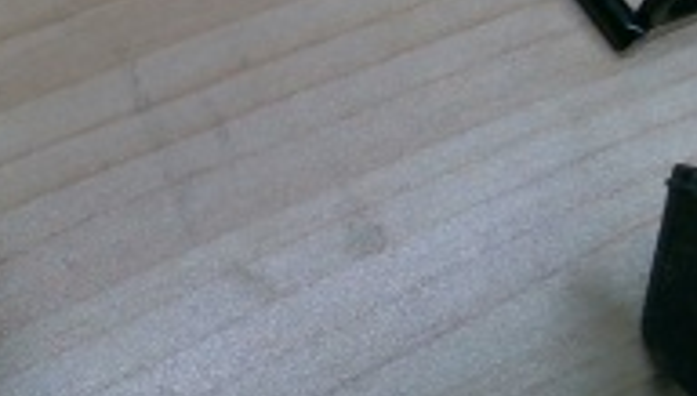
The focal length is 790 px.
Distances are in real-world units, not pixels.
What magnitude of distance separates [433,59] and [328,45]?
16mm

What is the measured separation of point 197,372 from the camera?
101 mm

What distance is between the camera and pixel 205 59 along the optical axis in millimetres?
119

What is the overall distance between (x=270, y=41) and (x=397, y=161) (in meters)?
0.027

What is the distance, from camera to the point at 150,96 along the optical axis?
115mm

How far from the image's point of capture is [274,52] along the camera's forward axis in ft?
0.397

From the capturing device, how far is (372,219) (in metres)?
0.113

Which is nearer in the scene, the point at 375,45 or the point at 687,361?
the point at 687,361

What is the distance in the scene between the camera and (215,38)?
12.1 cm

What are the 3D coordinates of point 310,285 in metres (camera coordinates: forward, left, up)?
(0.108, 0.006, -0.012)

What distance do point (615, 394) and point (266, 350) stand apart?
4.4 centimetres

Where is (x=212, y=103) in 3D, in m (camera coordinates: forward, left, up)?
(0.116, 0.020, 0.014)

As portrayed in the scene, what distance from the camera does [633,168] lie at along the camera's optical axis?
0.121 meters

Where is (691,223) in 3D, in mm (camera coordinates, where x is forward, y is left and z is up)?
(89, -34, -2)

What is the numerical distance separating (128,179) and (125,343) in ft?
0.077

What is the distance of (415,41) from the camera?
12.6cm

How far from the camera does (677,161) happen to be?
0.123 metres

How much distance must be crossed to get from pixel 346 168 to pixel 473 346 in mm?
29

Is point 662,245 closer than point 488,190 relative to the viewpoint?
Yes
